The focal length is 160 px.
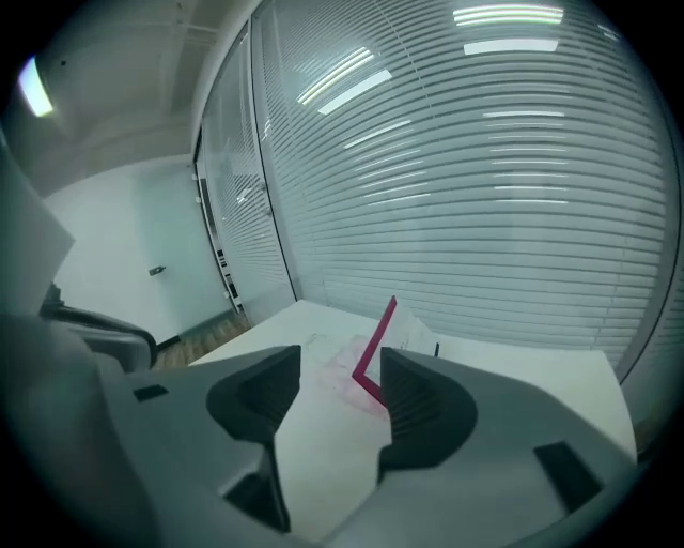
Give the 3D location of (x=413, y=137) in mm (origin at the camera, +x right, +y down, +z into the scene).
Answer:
(119, -222, 210)

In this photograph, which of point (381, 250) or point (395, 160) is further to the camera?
point (381, 250)

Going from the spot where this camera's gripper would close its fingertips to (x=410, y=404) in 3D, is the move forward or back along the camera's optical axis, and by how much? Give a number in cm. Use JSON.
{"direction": "back", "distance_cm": 4.7}

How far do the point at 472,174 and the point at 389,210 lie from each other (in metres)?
0.156

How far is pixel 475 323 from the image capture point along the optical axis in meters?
0.250

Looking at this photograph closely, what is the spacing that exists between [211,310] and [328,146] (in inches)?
87.79

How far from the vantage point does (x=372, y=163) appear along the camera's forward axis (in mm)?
273

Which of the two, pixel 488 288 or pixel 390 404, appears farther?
pixel 488 288

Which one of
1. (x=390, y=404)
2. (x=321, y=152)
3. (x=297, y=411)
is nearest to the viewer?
(x=390, y=404)

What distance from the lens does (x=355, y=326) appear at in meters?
0.296

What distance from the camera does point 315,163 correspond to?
352 mm

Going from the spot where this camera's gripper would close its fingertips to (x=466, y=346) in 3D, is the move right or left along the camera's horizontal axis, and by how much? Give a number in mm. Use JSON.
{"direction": "right", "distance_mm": 198}

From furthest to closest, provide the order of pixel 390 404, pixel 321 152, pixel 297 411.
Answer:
pixel 321 152, pixel 297 411, pixel 390 404

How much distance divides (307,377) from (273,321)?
0.186 m

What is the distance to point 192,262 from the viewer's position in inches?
57.50

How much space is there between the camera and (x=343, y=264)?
422 millimetres

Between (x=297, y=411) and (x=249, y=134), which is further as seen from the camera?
(x=249, y=134)

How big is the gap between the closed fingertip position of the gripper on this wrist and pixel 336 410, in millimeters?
118

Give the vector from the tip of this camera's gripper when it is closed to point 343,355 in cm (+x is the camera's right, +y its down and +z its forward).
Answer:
(1.0, 7.3, 11.7)

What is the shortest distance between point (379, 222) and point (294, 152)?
0.316m

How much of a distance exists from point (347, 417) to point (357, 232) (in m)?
0.332

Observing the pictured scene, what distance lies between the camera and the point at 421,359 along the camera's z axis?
0.219 feet

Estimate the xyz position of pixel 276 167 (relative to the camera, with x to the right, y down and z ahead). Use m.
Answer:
(-0.210, -0.333, 0.448)

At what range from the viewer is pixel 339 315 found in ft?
1.121

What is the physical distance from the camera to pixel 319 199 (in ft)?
1.288

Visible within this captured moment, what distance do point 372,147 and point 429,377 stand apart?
345mm

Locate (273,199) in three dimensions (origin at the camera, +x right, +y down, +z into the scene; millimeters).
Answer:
(-239, -249, 514)
